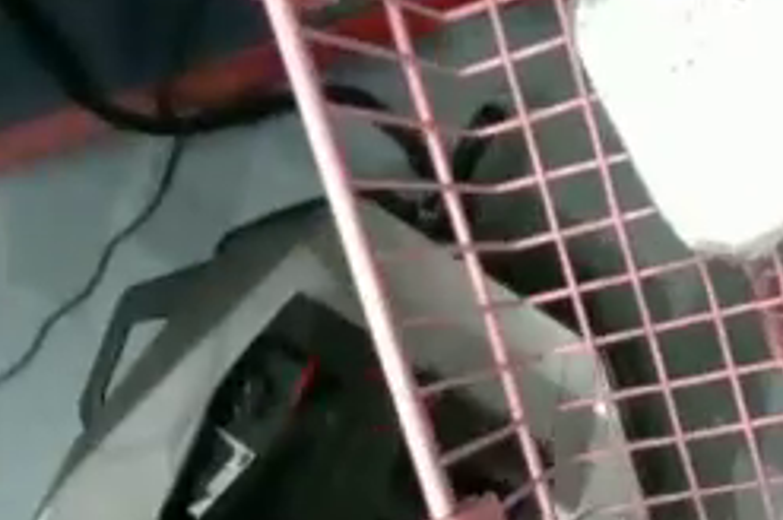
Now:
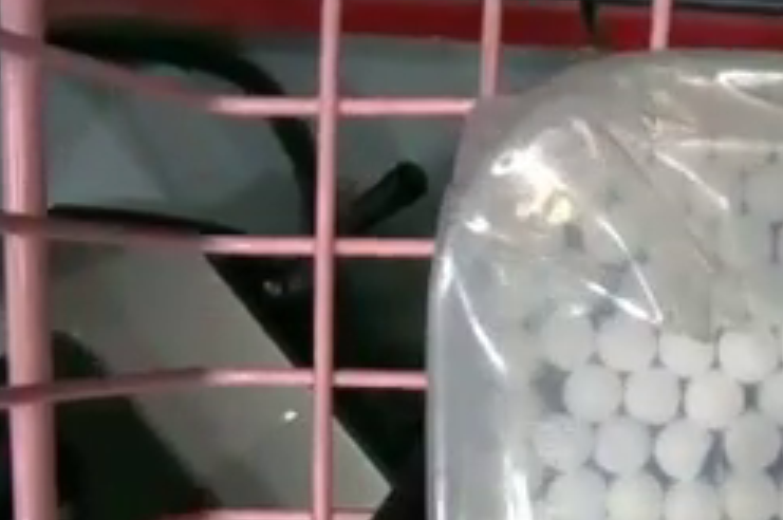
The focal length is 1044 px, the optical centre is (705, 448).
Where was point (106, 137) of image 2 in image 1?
[265, 180]
